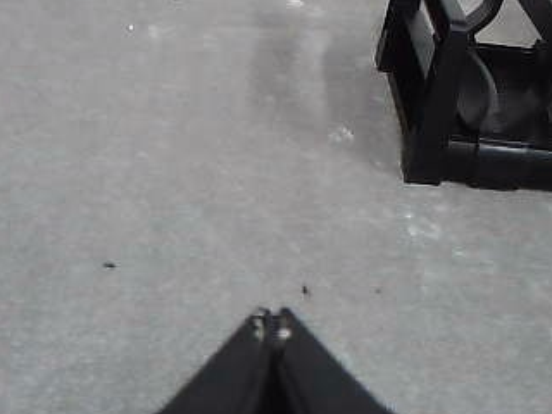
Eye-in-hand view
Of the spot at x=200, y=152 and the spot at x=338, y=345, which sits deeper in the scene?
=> The spot at x=200, y=152 is the farther one.
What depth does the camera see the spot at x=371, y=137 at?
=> Around 376 millimeters.
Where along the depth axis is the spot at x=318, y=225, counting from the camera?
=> I'd estimate 320 millimeters.
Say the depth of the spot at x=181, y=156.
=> Maybe 343 millimeters.
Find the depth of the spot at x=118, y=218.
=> About 306 millimeters.
